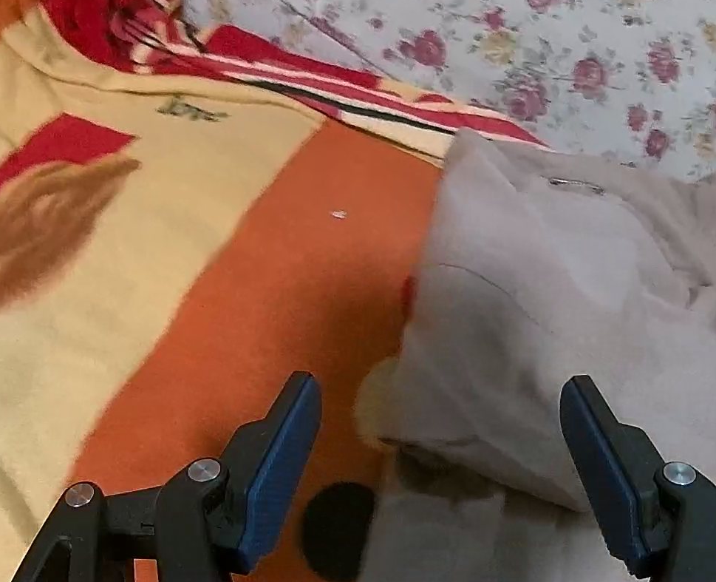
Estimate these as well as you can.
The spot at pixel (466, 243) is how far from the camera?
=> Roughly 187 millimeters from the viewpoint.
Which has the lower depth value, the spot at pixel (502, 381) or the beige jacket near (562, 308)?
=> That's the spot at pixel (502, 381).
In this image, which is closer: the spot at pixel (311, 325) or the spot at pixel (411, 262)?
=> The spot at pixel (311, 325) is nearer the lens.
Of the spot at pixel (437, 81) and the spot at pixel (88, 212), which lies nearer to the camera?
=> It looks like the spot at pixel (88, 212) is nearer.
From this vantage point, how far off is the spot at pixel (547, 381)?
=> Somewhere near 149 millimeters.
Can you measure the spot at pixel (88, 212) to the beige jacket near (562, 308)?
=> Around 207 millimeters, point to point.
